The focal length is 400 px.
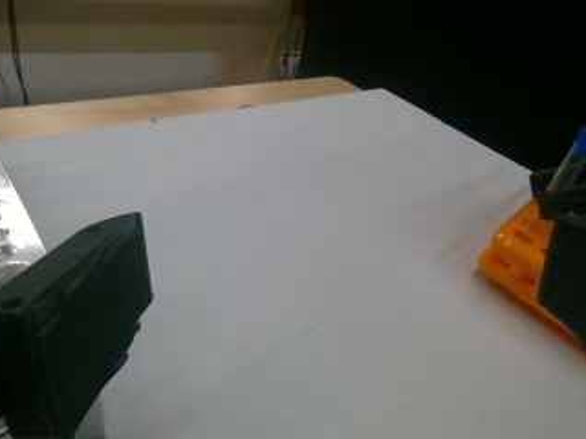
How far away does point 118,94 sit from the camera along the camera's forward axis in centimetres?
191.6

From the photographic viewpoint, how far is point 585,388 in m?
0.259

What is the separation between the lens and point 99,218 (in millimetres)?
290

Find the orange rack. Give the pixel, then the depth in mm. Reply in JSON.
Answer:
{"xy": [515, 247], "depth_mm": 289}

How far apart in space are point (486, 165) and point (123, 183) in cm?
42.7

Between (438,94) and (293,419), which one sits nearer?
(293,419)

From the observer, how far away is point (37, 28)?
127.0 centimetres

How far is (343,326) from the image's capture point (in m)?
0.259

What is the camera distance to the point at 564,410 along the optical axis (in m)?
0.243

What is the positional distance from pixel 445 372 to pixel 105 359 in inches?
9.04

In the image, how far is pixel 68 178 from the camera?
316 millimetres

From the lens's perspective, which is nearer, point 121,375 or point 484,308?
point 121,375

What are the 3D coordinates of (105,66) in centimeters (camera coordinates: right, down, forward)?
(-100.4, -81.9, 212.7)

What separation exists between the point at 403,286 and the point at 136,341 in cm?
19.0

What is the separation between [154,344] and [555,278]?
0.200 m

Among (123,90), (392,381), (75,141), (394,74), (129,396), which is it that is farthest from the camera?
(123,90)

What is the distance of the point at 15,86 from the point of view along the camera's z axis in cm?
133.1

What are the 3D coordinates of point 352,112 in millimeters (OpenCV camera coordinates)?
(83, -149, 549)
